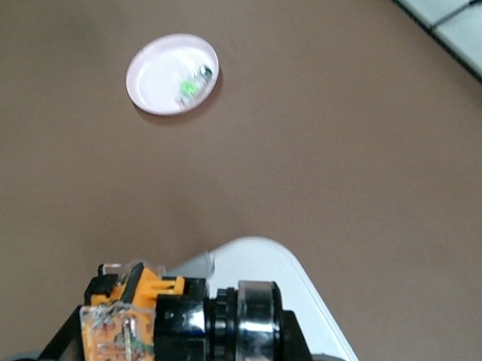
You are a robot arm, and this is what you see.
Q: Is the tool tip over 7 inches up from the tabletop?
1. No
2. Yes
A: 2. Yes
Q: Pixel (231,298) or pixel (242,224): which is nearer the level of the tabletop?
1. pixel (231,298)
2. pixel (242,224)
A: 2. pixel (242,224)
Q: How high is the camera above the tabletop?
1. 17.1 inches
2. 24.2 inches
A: 2. 24.2 inches
